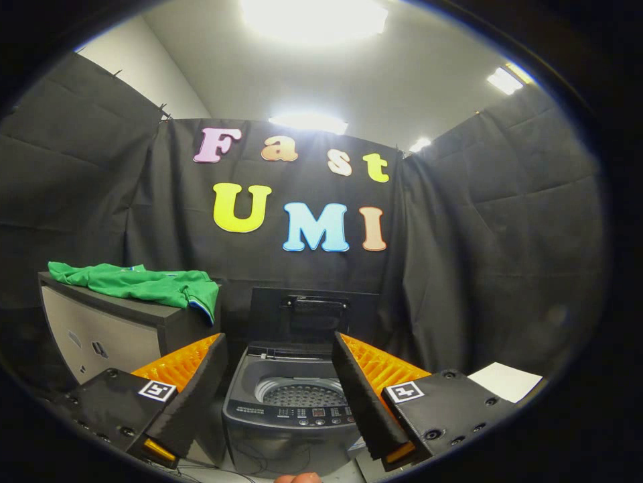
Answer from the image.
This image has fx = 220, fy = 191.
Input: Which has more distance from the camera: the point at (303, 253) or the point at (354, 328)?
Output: the point at (303, 253)
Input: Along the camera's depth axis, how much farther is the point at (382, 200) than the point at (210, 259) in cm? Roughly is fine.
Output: approximately 32 cm
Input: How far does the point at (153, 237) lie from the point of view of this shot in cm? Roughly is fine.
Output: approximately 88 cm
